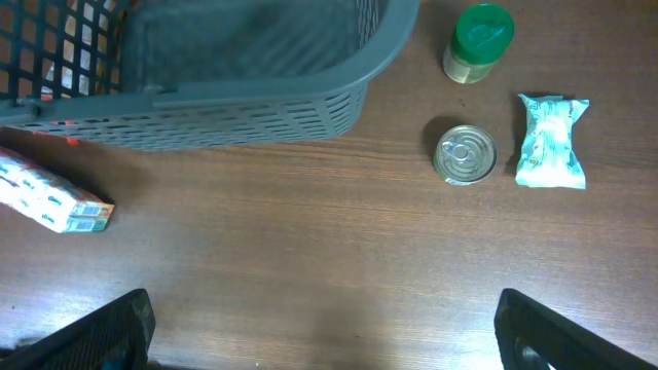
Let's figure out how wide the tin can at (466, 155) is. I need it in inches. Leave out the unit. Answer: 3.0
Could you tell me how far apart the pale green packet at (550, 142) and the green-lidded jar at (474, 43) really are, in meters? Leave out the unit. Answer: 0.159
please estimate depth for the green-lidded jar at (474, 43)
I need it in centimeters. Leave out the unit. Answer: 39.3
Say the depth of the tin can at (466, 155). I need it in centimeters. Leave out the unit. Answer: 43.0
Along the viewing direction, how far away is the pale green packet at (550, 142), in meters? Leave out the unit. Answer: 0.418
